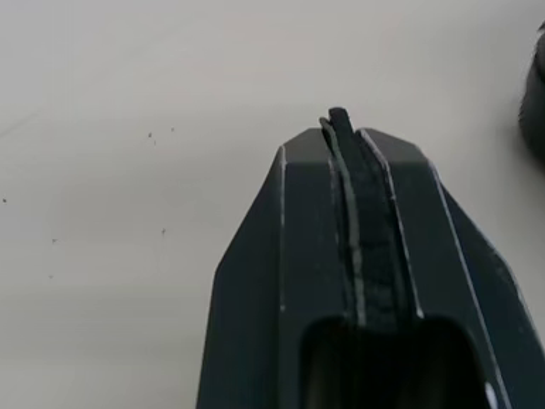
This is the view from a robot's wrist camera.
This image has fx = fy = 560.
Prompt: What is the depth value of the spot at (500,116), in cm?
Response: 14.2 centimetres

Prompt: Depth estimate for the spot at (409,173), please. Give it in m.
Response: 0.069 metres

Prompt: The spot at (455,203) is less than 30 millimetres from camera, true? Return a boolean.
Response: false

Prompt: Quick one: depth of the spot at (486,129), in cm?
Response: 14.0 centimetres

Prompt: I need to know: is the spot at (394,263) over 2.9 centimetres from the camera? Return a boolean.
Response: true

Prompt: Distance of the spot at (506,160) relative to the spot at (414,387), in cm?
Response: 9.1 centimetres

